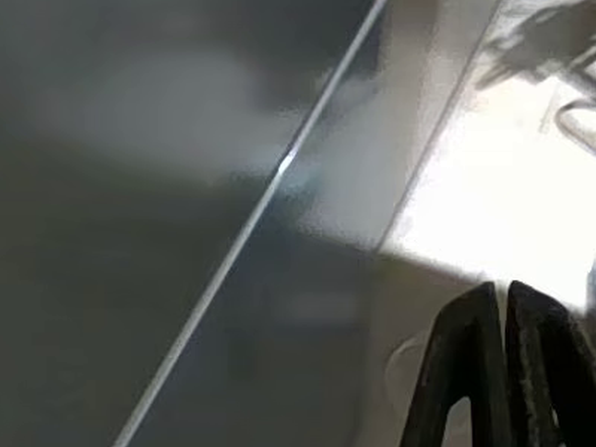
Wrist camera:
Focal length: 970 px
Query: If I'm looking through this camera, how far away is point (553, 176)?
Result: About 173.9 cm.
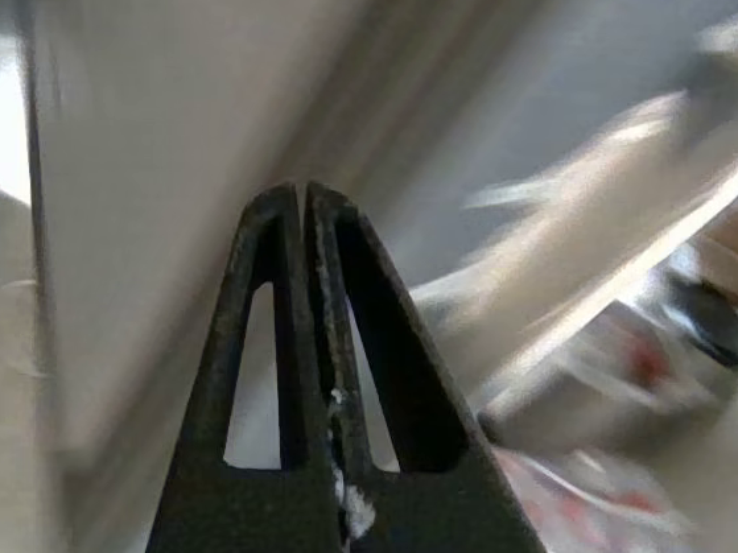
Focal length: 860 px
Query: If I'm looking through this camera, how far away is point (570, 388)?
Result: About 140.3 cm.
